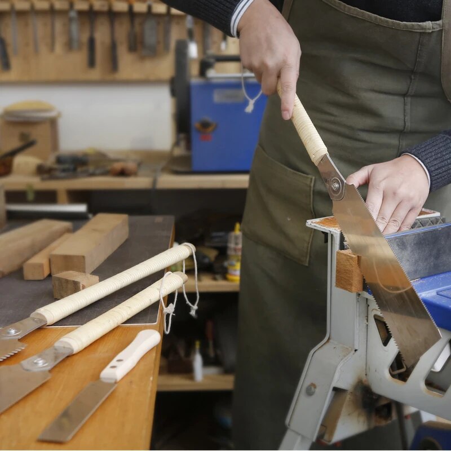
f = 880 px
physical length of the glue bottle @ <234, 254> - 0.19 m
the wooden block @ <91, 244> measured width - 0.08 m
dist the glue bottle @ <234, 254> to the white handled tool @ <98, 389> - 1.55 m
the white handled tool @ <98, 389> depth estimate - 1.29 m
